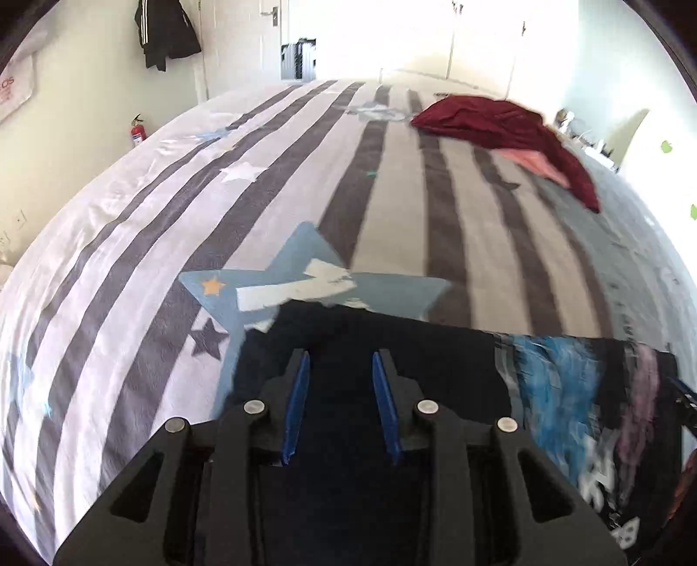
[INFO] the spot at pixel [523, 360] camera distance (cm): 14.6
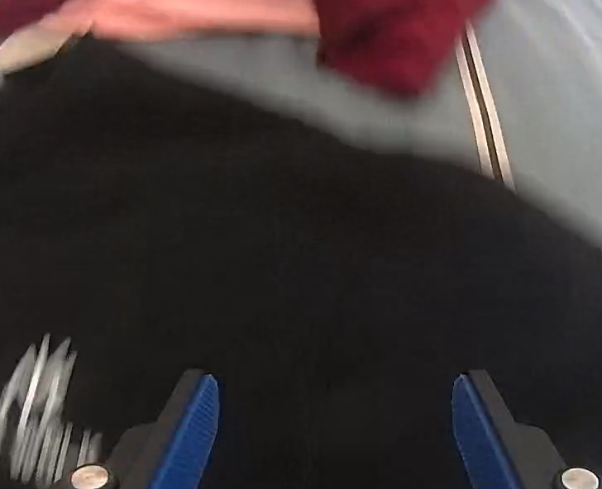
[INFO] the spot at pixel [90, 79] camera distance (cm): 25.1
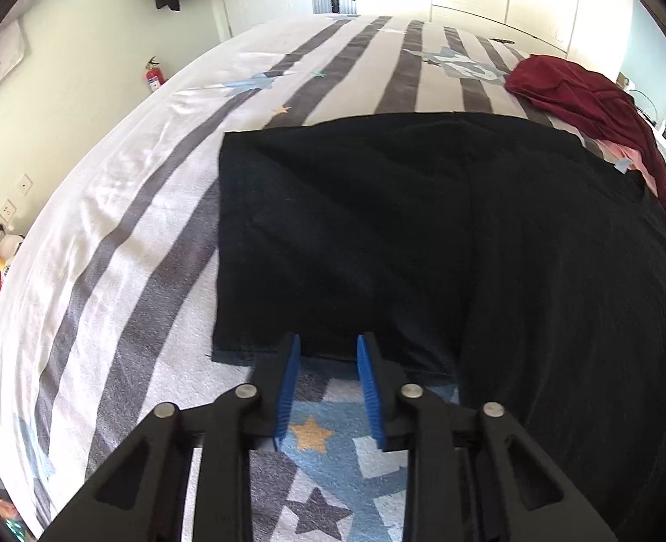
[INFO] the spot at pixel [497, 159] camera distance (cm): 19.1
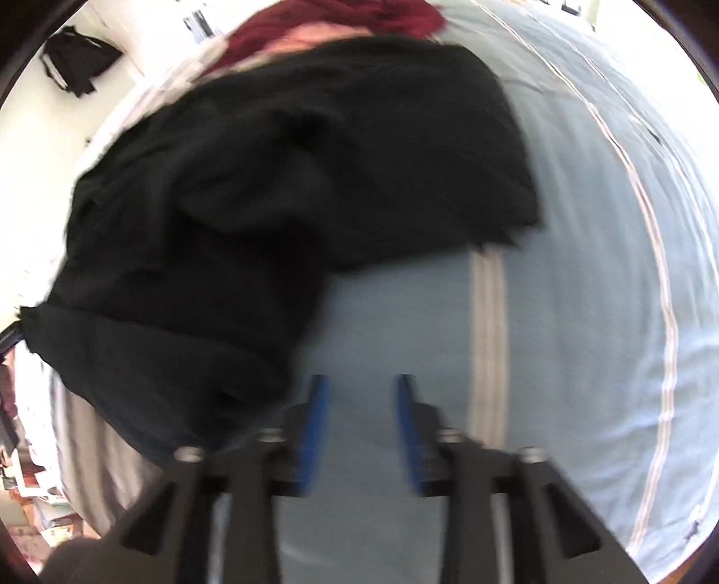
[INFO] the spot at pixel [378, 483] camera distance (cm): 12.9
